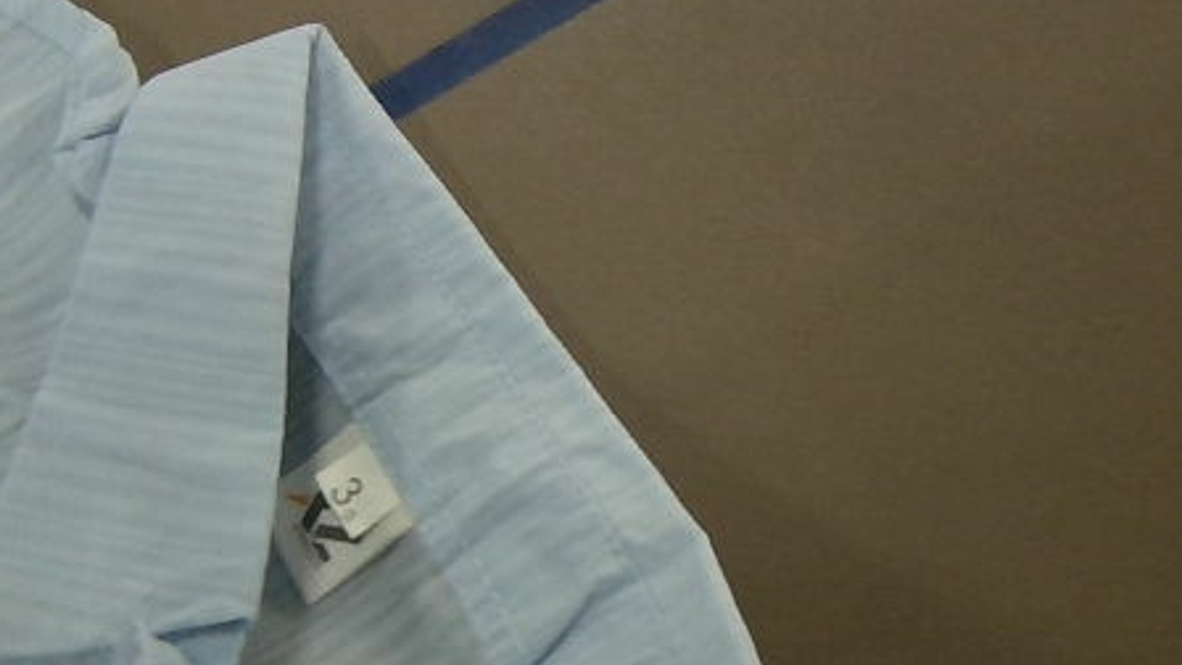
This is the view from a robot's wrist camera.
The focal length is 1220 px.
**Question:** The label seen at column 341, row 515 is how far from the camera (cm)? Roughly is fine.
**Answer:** 22 cm or so.

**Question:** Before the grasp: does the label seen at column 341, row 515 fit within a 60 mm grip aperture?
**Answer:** Yep

